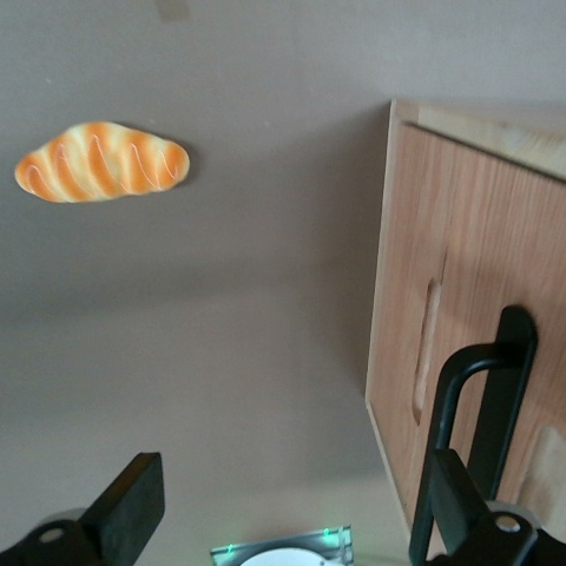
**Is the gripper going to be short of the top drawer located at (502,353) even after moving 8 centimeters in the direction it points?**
No.

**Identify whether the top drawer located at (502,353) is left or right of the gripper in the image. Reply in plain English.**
To center on the top drawer located at (502,353), the arm must translate right.

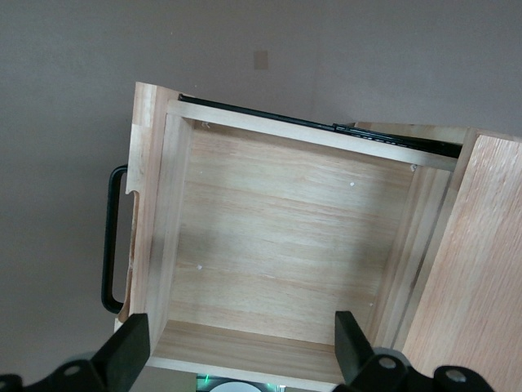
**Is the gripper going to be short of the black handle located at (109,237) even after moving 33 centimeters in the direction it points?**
No.

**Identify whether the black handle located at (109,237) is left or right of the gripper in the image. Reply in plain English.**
To center on the black handle located at (109,237), the arm must translate left.

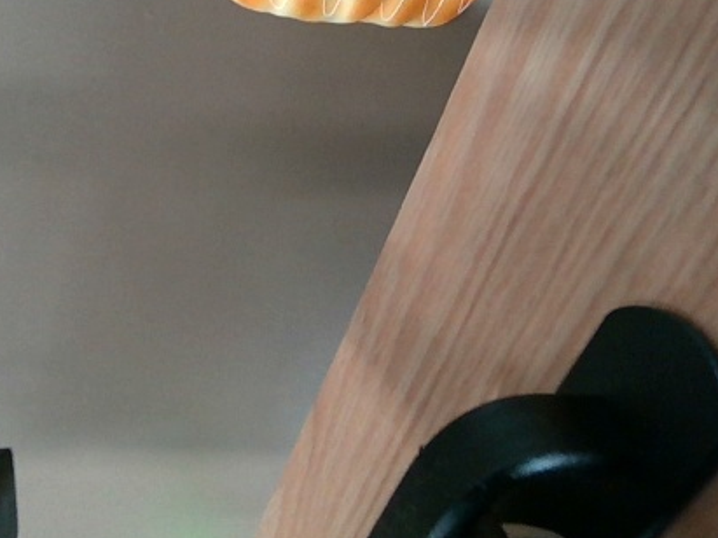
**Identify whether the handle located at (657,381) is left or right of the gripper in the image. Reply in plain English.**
To center on the handle located at (657,381), the arm must translate right.

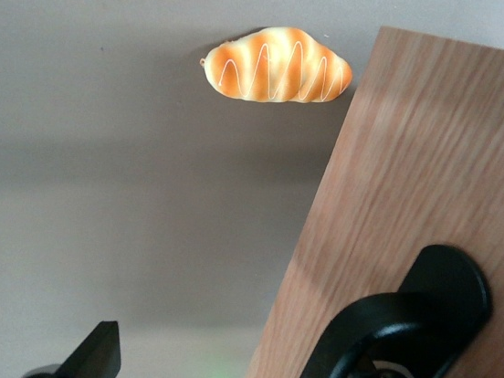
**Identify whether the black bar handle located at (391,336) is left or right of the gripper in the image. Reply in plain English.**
To center on the black bar handle located at (391,336), the arm must translate right.

